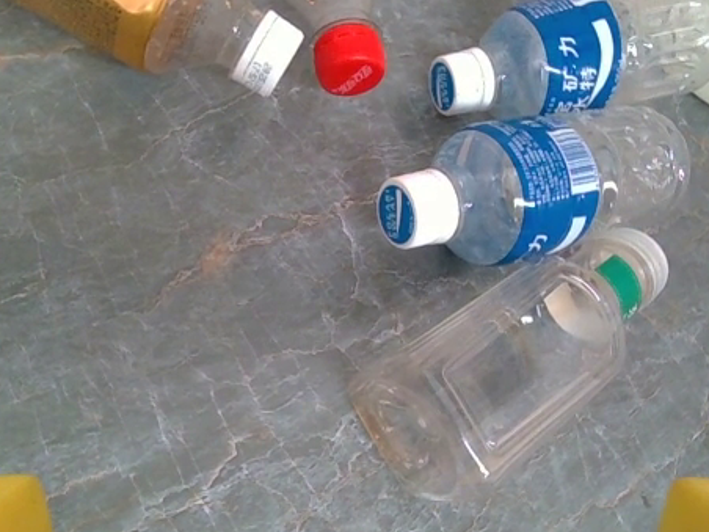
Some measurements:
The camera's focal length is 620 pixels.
Would you say the green-capped bottle at (x=502, y=371) is left or right of the gripper? -> right
fingertips to the green-capped bottle at (x=502, y=371), forward component along the approach axis only? Answer in cm. Digits only. -> 11.5
